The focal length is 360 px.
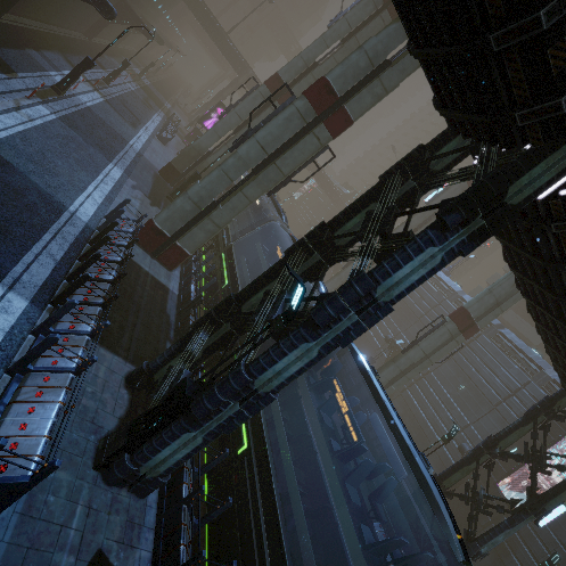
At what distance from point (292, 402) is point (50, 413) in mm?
6984

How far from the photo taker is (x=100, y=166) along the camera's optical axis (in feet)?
58.0

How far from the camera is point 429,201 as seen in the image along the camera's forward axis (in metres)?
29.4

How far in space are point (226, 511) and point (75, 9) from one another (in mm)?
35003

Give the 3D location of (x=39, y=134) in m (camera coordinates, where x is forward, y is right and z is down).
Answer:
(14.80, -9.51, -5.89)

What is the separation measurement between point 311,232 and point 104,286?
20.3 feet

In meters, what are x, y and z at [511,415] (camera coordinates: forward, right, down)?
(27.86, 17.94, 10.23)

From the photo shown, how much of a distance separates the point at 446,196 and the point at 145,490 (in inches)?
1149

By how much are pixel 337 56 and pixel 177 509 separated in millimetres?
24692

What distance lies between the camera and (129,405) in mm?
9786

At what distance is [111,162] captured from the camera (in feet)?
62.6

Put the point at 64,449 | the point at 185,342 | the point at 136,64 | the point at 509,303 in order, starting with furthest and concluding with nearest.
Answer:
the point at 136,64 → the point at 509,303 → the point at 185,342 → the point at 64,449

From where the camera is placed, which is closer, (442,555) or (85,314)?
(85,314)

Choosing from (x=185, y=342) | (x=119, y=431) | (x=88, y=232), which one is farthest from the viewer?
(x=88, y=232)

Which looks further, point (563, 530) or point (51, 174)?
point (563, 530)

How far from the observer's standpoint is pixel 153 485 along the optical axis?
8233mm

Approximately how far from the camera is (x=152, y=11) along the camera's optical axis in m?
47.3

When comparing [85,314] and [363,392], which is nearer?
[85,314]

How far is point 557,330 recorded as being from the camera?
10458mm

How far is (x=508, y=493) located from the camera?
25.3 meters

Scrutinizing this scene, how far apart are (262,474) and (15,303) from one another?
22.9 ft

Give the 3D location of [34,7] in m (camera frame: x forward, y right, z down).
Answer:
(22.59, -15.21, -17.07)

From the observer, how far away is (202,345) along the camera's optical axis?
9369mm
